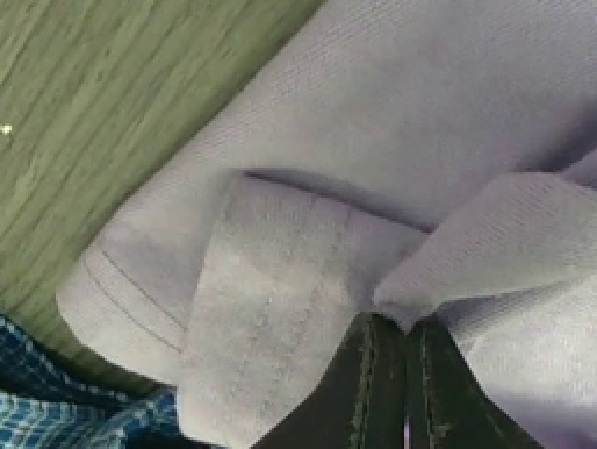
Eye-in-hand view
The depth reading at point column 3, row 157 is eighteen centimetres.
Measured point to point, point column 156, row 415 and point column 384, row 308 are eight centimetres apart.
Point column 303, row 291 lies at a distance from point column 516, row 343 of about four centimetres.
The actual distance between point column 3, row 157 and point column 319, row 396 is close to ten centimetres.
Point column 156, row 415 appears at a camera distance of twenty centimetres.
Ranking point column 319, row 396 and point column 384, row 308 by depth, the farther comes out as point column 384, row 308.
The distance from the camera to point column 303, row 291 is sixteen centimetres.
